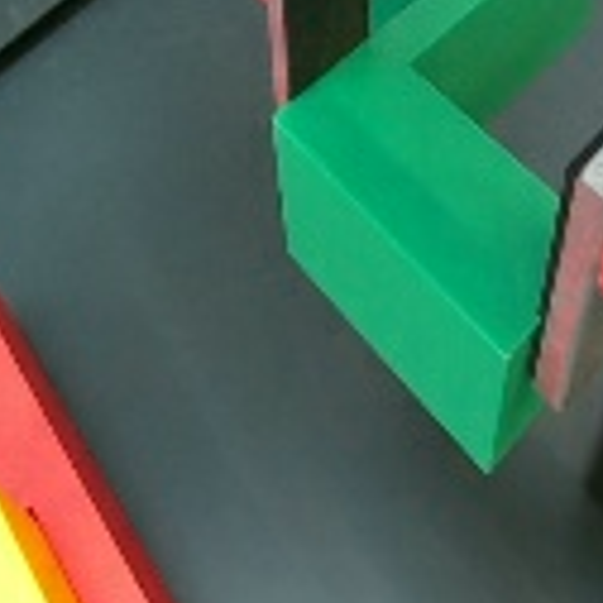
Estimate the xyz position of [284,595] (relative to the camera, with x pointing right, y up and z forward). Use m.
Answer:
(-0.005, -0.071, 0.240)

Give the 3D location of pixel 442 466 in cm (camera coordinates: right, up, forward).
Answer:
(4.8, -4.2, 24.8)

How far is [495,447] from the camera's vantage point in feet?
0.501

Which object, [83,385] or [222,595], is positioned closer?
[222,595]

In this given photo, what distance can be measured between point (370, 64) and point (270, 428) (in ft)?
0.388

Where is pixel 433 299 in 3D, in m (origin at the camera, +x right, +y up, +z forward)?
(0.026, 0.000, 0.147)

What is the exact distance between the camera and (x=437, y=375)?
0.158 meters

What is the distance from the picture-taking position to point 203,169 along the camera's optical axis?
316mm

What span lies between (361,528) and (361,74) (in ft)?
0.387

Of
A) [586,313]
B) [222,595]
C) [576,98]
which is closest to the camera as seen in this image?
[586,313]

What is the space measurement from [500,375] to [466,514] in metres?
0.111

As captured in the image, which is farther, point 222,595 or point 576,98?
point 576,98

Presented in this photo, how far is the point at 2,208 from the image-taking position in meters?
0.325

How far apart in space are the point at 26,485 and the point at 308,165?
0.350 feet

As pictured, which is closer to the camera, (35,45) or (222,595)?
(222,595)

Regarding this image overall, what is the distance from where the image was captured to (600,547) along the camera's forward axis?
22.7 cm

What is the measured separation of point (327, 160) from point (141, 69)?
20.3 cm

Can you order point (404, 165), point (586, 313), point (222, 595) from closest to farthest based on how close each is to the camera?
point (586, 313), point (404, 165), point (222, 595)

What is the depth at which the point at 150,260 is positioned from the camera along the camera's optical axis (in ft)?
0.991

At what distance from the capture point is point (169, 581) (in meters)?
0.248

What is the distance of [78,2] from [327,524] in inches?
8.98

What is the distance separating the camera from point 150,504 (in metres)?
0.260

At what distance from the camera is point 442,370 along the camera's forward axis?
0.155 meters
